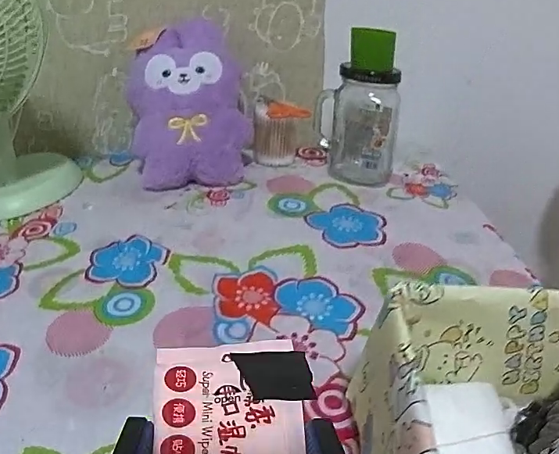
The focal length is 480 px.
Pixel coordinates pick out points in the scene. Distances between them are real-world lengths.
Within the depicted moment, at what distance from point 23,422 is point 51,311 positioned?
0.376 feet

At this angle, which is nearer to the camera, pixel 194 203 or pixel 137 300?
pixel 137 300

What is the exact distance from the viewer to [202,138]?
53.3cm

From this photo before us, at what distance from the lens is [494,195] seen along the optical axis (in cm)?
77.1

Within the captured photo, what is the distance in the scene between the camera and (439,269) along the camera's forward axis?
1.392 feet

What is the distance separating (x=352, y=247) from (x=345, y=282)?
0.194ft

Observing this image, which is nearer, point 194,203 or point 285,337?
point 285,337

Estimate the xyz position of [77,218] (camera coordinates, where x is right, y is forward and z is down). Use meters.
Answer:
(-0.217, 0.489, -0.014)

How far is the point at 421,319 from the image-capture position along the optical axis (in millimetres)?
231

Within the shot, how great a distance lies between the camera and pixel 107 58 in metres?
0.601

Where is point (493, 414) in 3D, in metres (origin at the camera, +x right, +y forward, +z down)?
(0.117, 0.224, 0.094)

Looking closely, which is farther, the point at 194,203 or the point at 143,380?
the point at 194,203

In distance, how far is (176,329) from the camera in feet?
1.116

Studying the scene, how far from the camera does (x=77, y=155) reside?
2.161 feet

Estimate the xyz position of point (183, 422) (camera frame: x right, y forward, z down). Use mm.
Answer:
(-24, 112, 49)

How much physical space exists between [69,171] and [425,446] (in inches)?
21.30

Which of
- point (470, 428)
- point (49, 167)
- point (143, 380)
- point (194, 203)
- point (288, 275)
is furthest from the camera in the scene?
point (49, 167)

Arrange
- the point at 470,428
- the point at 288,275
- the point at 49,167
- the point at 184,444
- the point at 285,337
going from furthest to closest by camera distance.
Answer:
the point at 49,167
the point at 288,275
the point at 285,337
the point at 470,428
the point at 184,444

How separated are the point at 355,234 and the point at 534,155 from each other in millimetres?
474

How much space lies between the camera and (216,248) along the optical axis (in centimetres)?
43.9

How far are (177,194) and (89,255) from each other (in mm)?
144

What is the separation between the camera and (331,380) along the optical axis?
0.303 m

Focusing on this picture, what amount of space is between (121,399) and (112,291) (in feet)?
0.392
